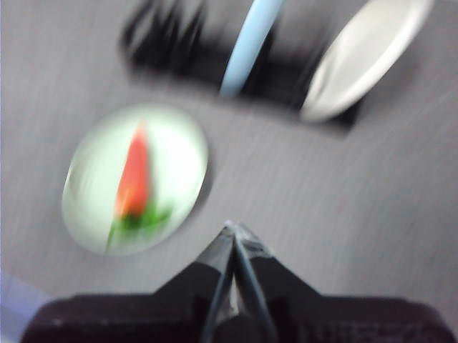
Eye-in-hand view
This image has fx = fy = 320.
In reality, the larger of the carrot and the green plate at (177, 144) is the green plate.
To be in the horizontal centre of the wrist-camera image, the carrot would need to be nudged to the right.
Relative to the carrot at (132, 194), the green plate at (177, 144) is, in the camera's directions, 1.7 inches to the right, 2.9 inches up and 3.5 inches forward.
